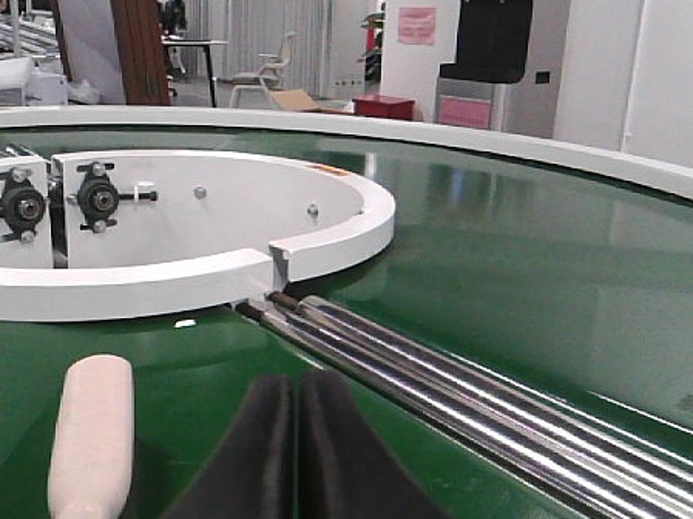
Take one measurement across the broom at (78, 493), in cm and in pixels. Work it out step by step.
Real size ≈ 3.6 cm
Edges: (48, 488), (126, 502)
Apparent size = √((126 − 48)² + (502 − 488)²) = 79 px
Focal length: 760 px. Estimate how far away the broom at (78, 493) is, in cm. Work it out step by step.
Depth = focal length × real size ÷ apparent size = 760 × 3.6 ÷ 79 = 34.6 cm
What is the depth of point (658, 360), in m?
0.607
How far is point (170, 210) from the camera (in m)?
1.177
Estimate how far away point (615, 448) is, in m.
0.480
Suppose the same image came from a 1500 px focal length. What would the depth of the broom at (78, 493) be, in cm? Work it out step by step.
Depth = focal length × real size ÷ apparent size = 1500 × 3.6 ÷ 79 = 68.4 cm
